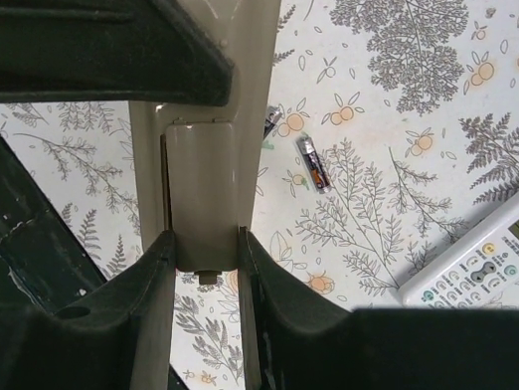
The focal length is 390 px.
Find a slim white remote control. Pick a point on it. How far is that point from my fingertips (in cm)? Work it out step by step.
Where the fingertips would meet: pixel (208, 239), depth ~ 14.9 cm
Slim white remote control: pixel (488, 259), depth ~ 27.8 cm
Forward = object depth - fingertip depth = 27.8 - 14.9 = 12.9 cm
Right of the fingertips ~ 20.0 cm
Down from the fingertips ~ 3.1 cm
Distance = sqrt(forward**2 + right**2 + down**2) = sqrt(12.9**2 + 20.0**2 + 3.1**2) = 24.0 cm
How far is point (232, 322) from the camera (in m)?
0.33
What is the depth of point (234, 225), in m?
0.14
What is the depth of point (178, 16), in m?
0.10
